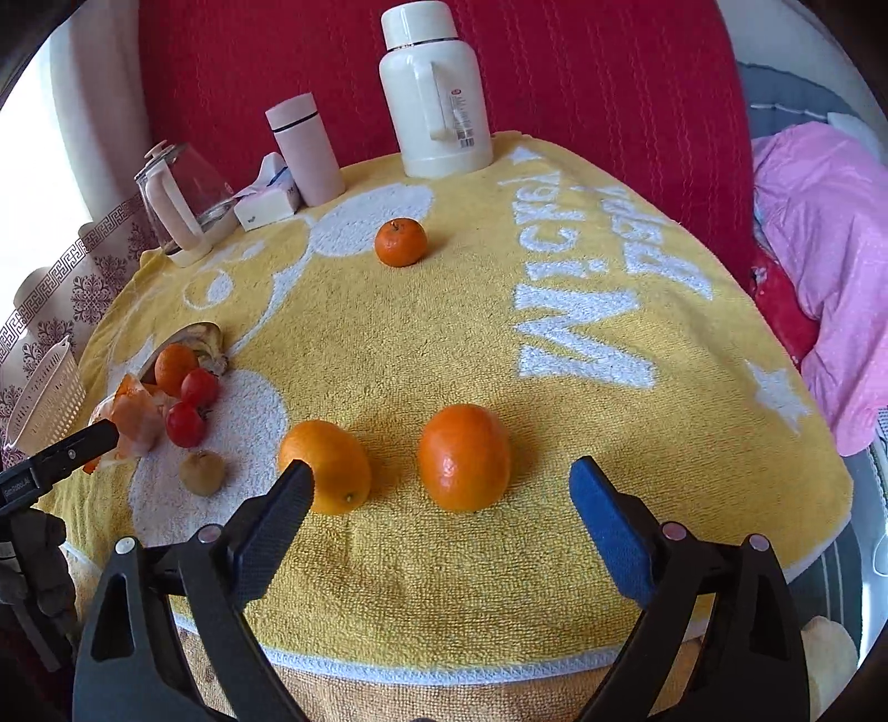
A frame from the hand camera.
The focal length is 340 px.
### Which way could the kettle at (189, 201) slide in the image and risk hitting the fruit at (464, 445), right or left?
A: left
B: right
B: right

### Someone behind the camera has a finger on the kettle at (189, 201). Should I tell them to slide it right or left to reach the fruit at (464, 445)?
A: right
B: left
A: right

